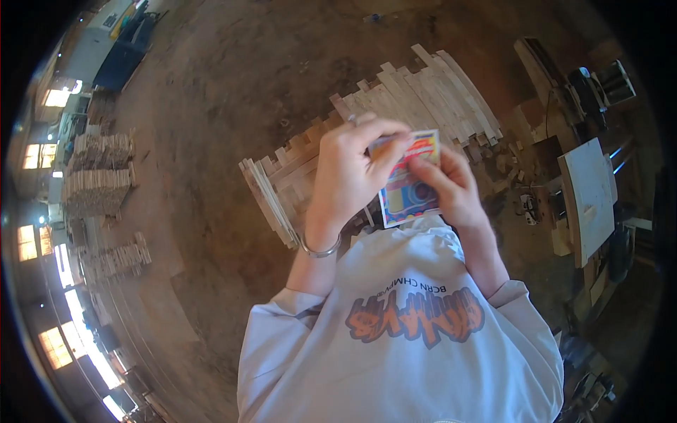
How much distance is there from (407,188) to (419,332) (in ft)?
0.55

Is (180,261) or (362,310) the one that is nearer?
(362,310)

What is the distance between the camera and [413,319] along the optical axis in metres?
0.23

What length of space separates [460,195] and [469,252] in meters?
0.13

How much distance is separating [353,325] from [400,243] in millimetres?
219

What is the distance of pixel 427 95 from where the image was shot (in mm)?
697

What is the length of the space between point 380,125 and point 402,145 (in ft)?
0.10

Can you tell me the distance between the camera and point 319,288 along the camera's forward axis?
33.8 centimetres

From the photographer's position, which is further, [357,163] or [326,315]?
[326,315]

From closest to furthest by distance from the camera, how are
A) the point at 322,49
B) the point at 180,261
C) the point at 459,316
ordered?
1. the point at 459,316
2. the point at 322,49
3. the point at 180,261

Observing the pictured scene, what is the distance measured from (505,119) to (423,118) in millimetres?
991

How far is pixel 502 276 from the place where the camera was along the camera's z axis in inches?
11.20

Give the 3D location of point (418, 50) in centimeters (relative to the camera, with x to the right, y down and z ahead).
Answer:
(34.0, -72.1, 65.7)

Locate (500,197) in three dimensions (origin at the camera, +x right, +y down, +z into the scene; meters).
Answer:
(1.082, -0.161, 1.145)

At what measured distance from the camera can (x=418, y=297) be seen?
0.883 ft

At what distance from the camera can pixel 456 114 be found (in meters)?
0.68

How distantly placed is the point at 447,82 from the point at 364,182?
81.4cm

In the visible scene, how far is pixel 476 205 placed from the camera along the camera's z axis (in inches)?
8.84

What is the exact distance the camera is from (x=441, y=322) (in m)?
0.22

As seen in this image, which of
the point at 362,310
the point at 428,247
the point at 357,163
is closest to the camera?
the point at 357,163

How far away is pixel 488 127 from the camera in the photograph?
26.08 inches

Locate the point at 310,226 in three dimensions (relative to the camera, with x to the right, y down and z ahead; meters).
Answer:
(-0.032, 0.005, 0.248)
